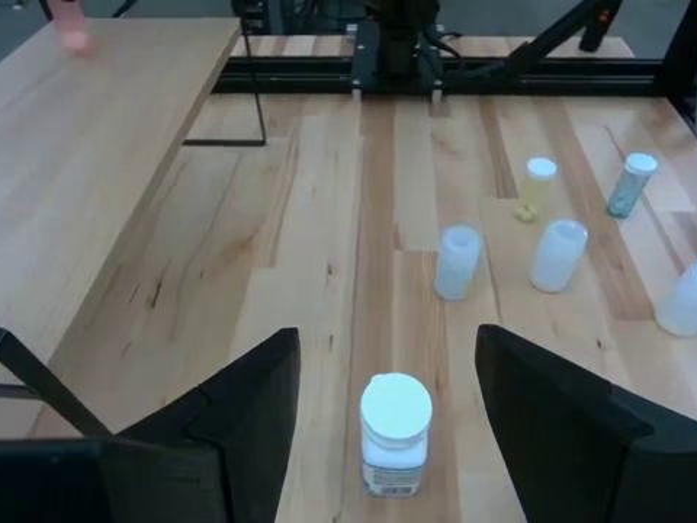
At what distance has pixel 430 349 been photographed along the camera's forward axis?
378 mm

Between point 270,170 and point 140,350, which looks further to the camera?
point 270,170

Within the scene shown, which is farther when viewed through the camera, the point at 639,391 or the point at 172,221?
the point at 172,221

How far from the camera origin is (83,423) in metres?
0.228

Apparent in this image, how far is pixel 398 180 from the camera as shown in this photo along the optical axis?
1.722ft

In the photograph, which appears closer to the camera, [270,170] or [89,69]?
[89,69]

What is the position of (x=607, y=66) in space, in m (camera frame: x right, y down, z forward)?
(0.359, -0.271, 0.652)

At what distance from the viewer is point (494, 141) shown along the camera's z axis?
57.3cm

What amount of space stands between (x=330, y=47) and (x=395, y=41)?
17.9 centimetres

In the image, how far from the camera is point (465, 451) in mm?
323

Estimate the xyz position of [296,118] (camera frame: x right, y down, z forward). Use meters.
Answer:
(-0.068, -0.188, 0.618)

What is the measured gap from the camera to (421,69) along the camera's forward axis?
63.6 cm

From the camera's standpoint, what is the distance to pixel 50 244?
10.15 inches

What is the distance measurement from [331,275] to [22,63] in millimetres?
330

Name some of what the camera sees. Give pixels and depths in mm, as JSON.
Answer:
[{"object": "white bottle", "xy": [394, 433], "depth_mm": 246}]

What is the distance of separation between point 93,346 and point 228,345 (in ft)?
0.374

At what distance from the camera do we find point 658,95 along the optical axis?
63.7cm

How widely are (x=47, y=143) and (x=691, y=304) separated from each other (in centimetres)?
48.6
